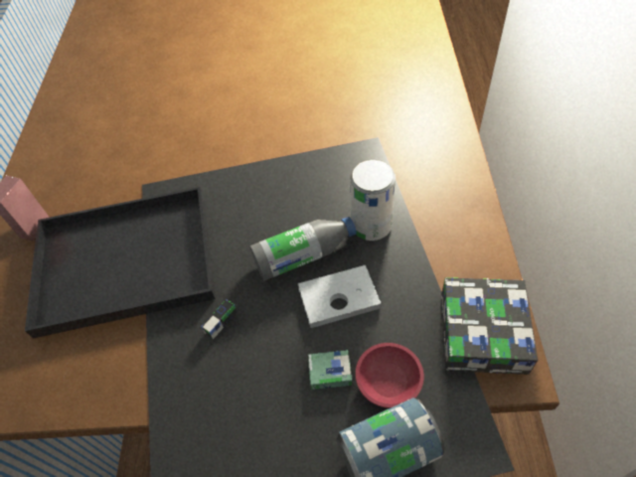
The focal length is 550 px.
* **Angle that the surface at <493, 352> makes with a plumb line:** 89 degrees
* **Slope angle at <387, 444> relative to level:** 11 degrees
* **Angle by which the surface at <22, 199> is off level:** 90 degrees
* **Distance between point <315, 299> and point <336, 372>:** 4.6 inches
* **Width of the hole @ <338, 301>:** 1.1 inches
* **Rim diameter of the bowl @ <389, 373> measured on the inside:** 3.1 inches
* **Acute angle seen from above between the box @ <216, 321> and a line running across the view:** 54 degrees
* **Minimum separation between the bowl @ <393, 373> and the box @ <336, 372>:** 0.3 inches
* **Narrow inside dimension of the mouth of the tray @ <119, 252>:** 8.0 inches
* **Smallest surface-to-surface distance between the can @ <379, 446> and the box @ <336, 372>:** 2.5 inches
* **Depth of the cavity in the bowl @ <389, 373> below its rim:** 0.8 inches
